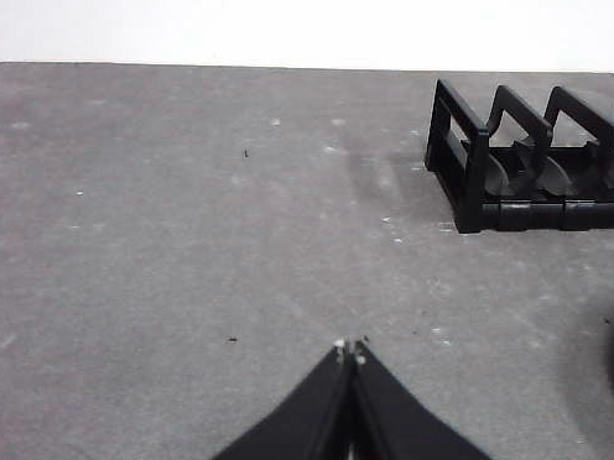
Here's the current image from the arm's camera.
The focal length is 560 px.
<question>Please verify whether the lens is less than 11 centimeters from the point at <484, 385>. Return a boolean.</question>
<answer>False</answer>
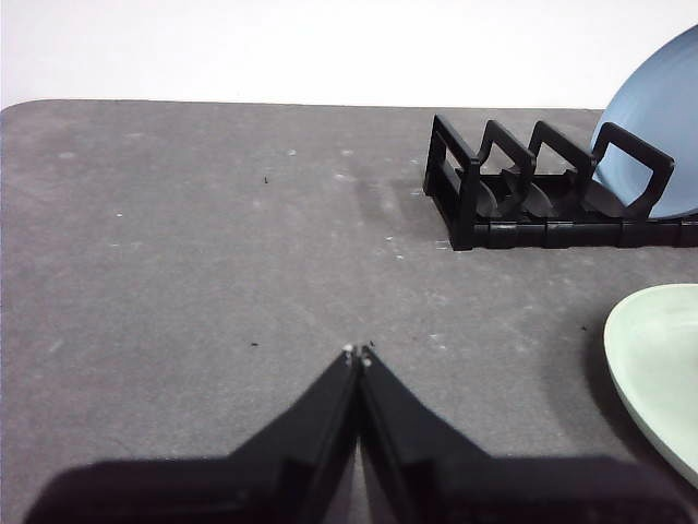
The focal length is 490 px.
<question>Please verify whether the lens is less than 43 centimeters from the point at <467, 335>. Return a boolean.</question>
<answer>True</answer>
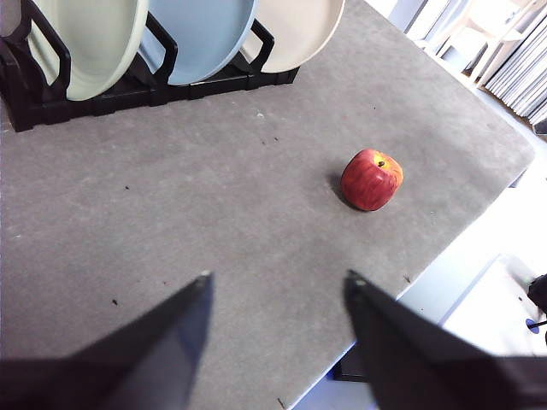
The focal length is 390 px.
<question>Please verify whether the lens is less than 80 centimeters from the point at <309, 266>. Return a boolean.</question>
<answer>True</answer>
